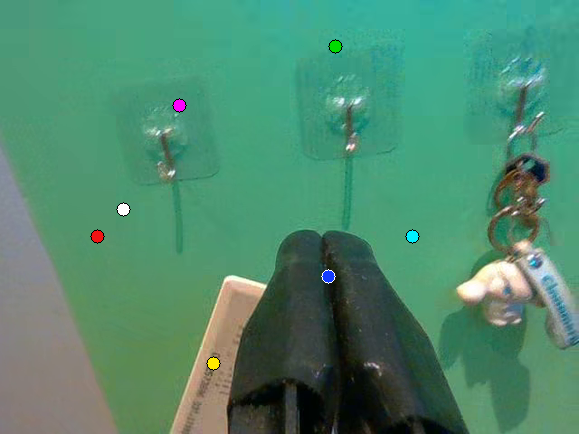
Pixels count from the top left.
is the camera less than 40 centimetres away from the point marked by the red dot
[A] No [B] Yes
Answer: B
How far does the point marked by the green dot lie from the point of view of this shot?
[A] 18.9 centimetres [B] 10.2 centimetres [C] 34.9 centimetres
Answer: A
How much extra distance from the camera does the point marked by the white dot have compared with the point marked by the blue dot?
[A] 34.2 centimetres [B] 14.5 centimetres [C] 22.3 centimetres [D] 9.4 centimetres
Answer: B
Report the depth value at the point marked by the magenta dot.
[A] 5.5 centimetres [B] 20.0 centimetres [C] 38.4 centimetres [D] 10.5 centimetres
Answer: B
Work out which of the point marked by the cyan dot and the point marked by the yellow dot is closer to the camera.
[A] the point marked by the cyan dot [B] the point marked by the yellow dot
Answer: B
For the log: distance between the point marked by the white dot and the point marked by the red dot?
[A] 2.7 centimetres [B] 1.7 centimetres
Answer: A
